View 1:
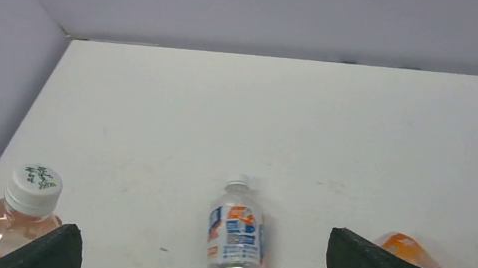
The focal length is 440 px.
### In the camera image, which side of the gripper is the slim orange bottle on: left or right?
left

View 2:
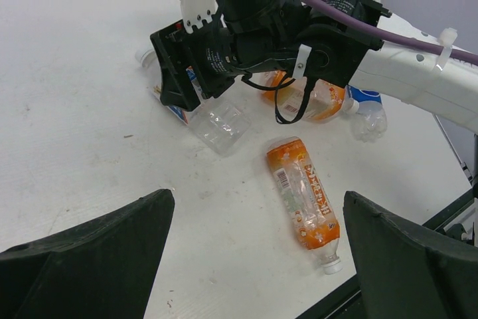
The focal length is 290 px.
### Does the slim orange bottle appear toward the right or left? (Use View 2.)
right

